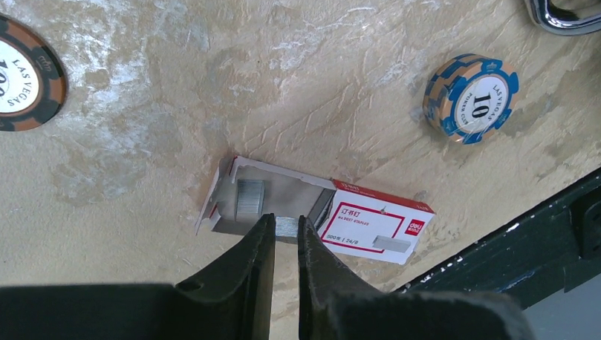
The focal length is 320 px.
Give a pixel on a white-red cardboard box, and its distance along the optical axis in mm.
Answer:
[371, 225], 172 mm

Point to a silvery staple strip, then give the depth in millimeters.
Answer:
(287, 228), 171 millimeters

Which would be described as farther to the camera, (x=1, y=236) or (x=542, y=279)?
(x=542, y=279)

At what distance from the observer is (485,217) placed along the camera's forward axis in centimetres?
21.3

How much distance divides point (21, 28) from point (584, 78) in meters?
0.256

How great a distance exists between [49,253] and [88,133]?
0.066 metres

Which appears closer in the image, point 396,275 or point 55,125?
point 55,125

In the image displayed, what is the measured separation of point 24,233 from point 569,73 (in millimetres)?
279

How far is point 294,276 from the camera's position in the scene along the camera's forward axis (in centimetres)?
19.6

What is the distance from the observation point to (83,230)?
0.146 meters

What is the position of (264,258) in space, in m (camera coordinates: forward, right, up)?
(0.098, -0.011, -0.027)

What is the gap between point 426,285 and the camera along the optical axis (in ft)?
0.754

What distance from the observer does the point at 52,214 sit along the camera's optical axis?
13.8cm

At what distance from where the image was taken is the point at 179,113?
13.0cm

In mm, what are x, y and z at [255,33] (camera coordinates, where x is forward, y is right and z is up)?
(122, -17, 52)

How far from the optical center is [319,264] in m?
0.088

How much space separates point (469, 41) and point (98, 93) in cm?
15.9

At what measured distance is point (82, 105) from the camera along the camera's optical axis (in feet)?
0.393

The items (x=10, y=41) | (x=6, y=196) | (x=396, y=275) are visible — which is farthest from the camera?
(x=396, y=275)
